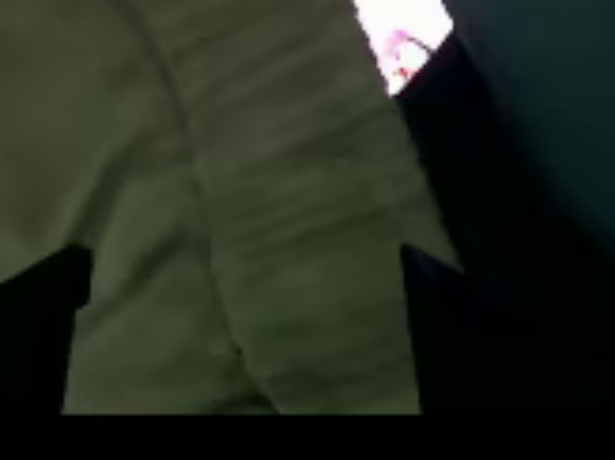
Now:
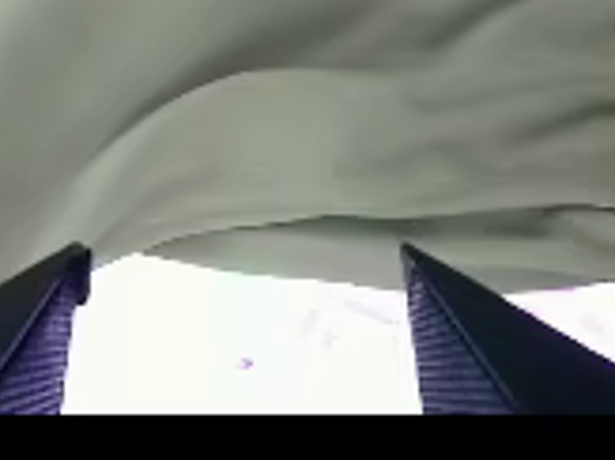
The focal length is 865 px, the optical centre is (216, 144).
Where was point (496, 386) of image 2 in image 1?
on the gripper
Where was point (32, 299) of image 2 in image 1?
on the gripper
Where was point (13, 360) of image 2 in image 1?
on the gripper
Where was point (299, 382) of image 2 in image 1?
out of view
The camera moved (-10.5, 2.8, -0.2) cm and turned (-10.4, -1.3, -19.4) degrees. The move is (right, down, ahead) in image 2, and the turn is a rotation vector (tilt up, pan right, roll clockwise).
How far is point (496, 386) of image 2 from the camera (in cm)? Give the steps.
Match in image 1: it moves with the camera, so can't triangulate
Depth by eye: about 11.9 cm
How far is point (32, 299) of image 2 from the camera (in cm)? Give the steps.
Match in image 1: it moves with the camera, so can't triangulate
Depth by eye: about 13.5 cm
